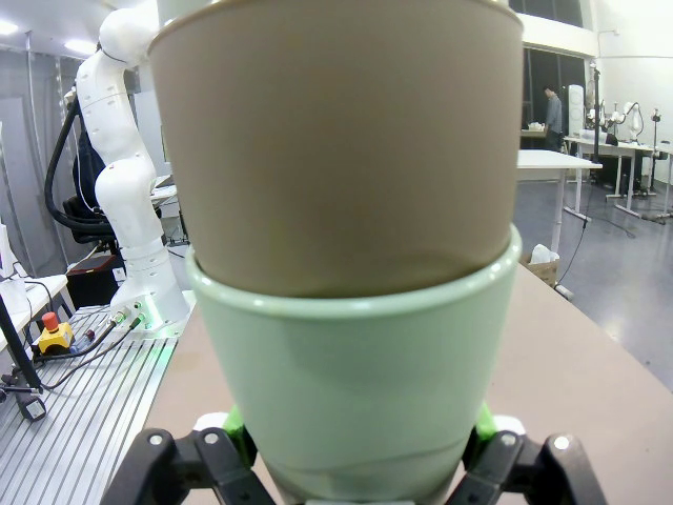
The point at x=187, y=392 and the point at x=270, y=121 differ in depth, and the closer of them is the point at x=270, y=121.
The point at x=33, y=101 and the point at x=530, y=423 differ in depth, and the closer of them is the point at x=530, y=423.
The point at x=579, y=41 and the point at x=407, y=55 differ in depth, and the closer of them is the point at x=407, y=55.
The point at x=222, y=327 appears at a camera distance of 3 inches.
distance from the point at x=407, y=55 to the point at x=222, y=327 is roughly 2 inches
